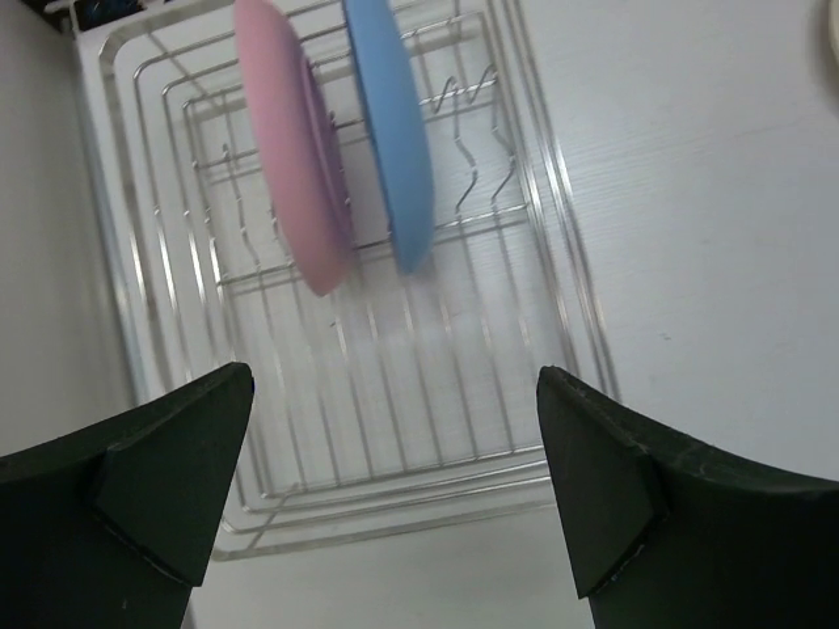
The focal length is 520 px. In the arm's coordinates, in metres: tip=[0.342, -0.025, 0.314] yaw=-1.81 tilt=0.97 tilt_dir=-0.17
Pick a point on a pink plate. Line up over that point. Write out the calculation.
Pink plate: at (290, 118)
Where the gripper would land: (446, 365)
Gap right in the picture: about -0.070 m
Gap up in the picture: about 0.131 m
Picture right, in the arm's axes = (cos(yaw), sin(yaw)) = (cos(-1.81), sin(-1.81)) = (-0.237, -0.972)
Picture up, in the arm's axes = (-sin(yaw), cos(yaw)) = (0.972, -0.237)
Move = gap right * picture right + gap up * picture up = -0.070 * (-0.237, -0.972) + 0.131 * (0.972, -0.237) = (0.144, 0.037) m
Goal = tip + move = (0.342, -0.025) + (0.144, 0.037) = (0.486, 0.012) m
Distance to move = sqrt(0.144^2 + 0.037^2) = 0.149 m
Lined up to begin with (within 0.02 m)? 0.149 >= 0.02, so no
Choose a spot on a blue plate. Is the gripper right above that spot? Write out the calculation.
Blue plate: at (383, 64)
Where the gripper would land: (446, 365)
Gap right in the picture: about -0.020 m
Gap up in the picture: about 0.154 m
Picture right, in the arm's axes = (cos(yaw), sin(yaw)) = (cos(-1.81), sin(-1.81)) = (-0.237, -0.972)
Picture up, in the arm's axes = (-sin(yaw), cos(yaw)) = (0.972, -0.237)
Move = gap right * picture right + gap up * picture up = -0.020 * (-0.237, -0.972) + 0.154 * (0.972, -0.237) = (0.154, -0.017) m
Goal = tip + move = (0.342, -0.025) + (0.154, -0.017) = (0.496, -0.042) m
Distance to move = sqrt(0.154^2 + (-0.017)^2) = 0.155 m
Lined up (within 0.02 m)? 0.155 >= 0.02, so no
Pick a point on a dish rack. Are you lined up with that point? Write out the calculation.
Dish rack: at (395, 425)
Where the gripper would land: (446, 365)
Gap right in the picture: about -0.046 m
Gap up in the picture: about -0.052 m
Picture right, in the arm's axes = (cos(yaw), sin(yaw)) = (cos(-1.81), sin(-1.81)) = (-0.237, -0.972)
Picture up, in the arm's axes = (-sin(yaw), cos(yaw)) = (0.972, -0.237)
Move = gap right * picture right + gap up * picture up = -0.046 * (-0.237, -0.972) + (-0.052) * (0.972, -0.237) = (-0.040, 0.057) m
Goal = tip + move = (0.342, -0.025) + (-0.040, 0.057) = (0.302, 0.032) m
Distance to move = sqrt((-0.040)^2 + 0.057^2) = 0.070 m
Lined up (within 0.02 m)? 0.070 >= 0.02, so no
